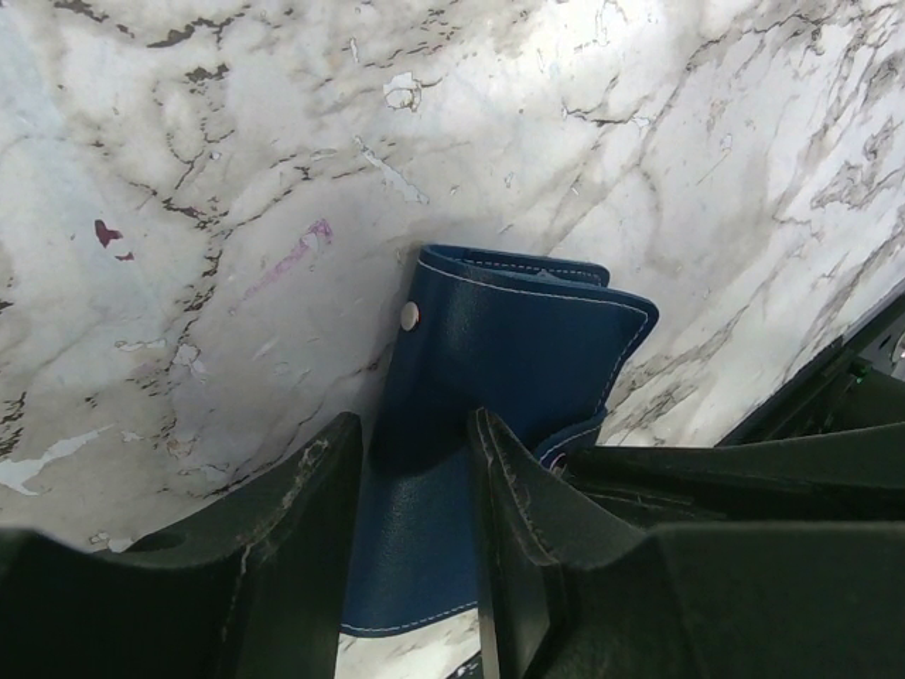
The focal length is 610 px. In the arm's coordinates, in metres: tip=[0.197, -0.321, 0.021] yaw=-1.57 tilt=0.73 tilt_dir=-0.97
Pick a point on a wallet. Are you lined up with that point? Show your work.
Wallet: at (519, 335)
Going straight down, the gripper lands at: (414, 424)
Offset right in the picture ≈ 0.025 m
Offset up in the picture ≈ 0.021 m
Picture right, in the arm's axes = (cos(yaw), sin(yaw)) = (cos(-1.57), sin(-1.57)) = (0.001, -1.000)
Picture up, in the arm's axes = (-sin(yaw), cos(yaw)) = (1.000, 0.001)
Move = offset right × picture right + offset up × picture up = 0.025 × (0.001, -1.000) + 0.021 × (1.000, 0.001) = (0.021, -0.025) m
New position = tip + move = (0.197, -0.321) + (0.021, -0.025) = (0.218, -0.346) m
Length of the move = √(0.021² + (-0.025)²) = 0.033 m
Lined up (within 0.02 m)? 0.033 ≥ 0.02, so no
